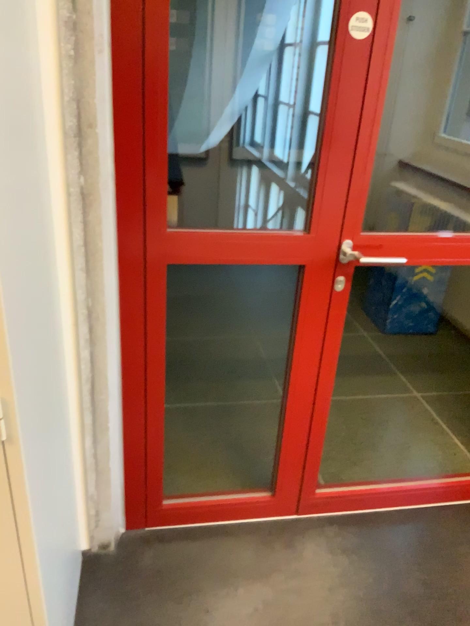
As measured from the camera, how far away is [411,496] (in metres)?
2.03

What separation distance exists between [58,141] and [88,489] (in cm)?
106

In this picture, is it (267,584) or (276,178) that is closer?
(267,584)

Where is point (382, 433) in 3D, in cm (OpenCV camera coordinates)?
(69, 59, 245)

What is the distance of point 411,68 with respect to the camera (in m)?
4.11

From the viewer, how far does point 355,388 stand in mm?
2801

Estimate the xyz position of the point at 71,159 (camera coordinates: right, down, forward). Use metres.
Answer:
(-0.39, -0.35, 1.24)

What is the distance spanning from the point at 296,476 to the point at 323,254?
0.84 metres

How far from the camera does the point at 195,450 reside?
2.27 metres

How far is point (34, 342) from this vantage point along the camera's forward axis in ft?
3.32

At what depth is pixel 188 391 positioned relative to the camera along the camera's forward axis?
8.73 feet

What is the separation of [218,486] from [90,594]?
0.63 meters

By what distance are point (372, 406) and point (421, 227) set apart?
1.14 metres

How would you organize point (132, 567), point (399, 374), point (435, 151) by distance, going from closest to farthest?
point (132, 567), point (399, 374), point (435, 151)

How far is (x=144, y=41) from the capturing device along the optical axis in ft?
3.99

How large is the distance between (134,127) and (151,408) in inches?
34.6

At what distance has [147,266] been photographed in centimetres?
145

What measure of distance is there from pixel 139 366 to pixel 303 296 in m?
0.55

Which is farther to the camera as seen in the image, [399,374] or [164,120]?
[399,374]

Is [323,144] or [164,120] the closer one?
[164,120]

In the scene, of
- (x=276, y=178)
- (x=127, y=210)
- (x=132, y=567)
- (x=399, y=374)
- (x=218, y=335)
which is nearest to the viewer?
(x=127, y=210)

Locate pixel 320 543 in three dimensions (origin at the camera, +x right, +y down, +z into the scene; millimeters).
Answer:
(305, 835, 1844)

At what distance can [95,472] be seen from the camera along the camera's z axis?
1.65 meters
